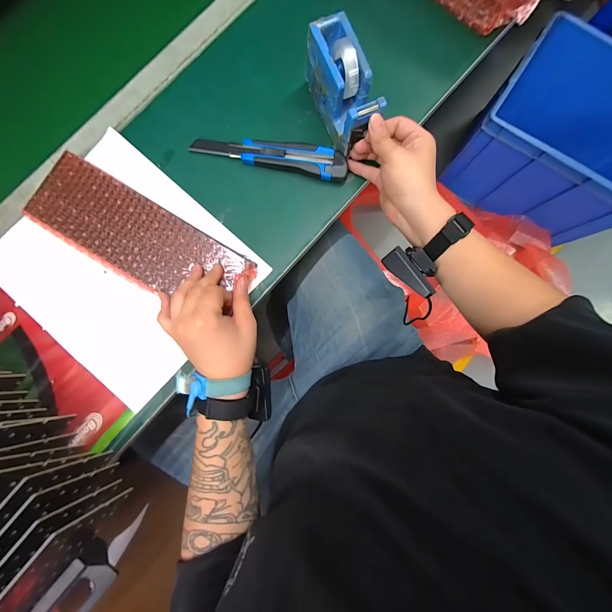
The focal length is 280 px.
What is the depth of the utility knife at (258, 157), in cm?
38.0
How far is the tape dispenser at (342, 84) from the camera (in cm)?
35.2
